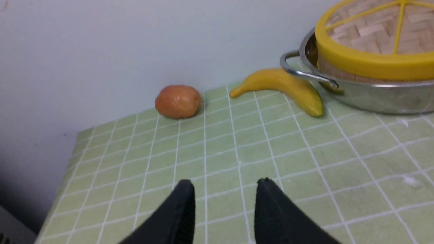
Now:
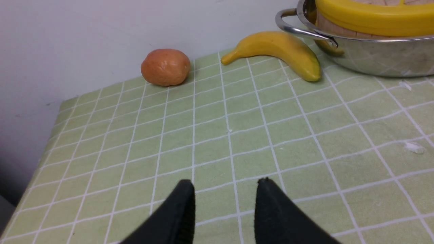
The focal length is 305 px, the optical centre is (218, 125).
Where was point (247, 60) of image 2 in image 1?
[253, 93]
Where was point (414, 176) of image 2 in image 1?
[412, 209]
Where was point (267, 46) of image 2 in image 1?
[272, 82]
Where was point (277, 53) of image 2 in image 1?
[282, 88]
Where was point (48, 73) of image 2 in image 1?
[67, 105]
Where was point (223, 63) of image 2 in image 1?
[232, 96]
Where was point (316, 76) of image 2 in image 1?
[319, 112]
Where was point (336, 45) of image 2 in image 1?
[337, 86]
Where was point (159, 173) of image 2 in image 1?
hidden
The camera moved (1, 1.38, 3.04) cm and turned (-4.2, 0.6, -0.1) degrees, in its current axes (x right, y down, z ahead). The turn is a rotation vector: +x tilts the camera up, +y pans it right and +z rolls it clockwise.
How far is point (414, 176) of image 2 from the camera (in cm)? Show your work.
Match in image 1: (412, 209)
Lens distortion: small
With the camera's turn undone = (412, 209) rotated by (4.2, -0.6, 0.1) degrees = (404, 185)
Parallax in x = 404 - 414 = -10 px
Pixels from centre = 404 - 218 = 186 px
Depth = (focal length * move right - pixels from centre * move ahead) / parallax = (305 * 1 - 186 * 3.04) / (-10) = (305 - 565.44) / (-10) = -260.44 / (-10) = 26.0 cm
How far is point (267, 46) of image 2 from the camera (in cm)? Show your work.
Match in image 1: (272, 82)
Lens distortion: small
With the camera's turn undone = (272, 82) rotated by (4.2, -0.6, 0.1) degrees = (269, 59)
Parallax in y = 59 - 46 = 13 px
Pixels from centre = 59 - 125 = -66 px
Depth = (focal length * move down - pixels from centre * move ahead) / parallax = (305 * 1.38 - (-66) * 3.04) / 13 = (420.9 - (-200.64)) / 13 = 621.54 / 13 = 47.8 cm
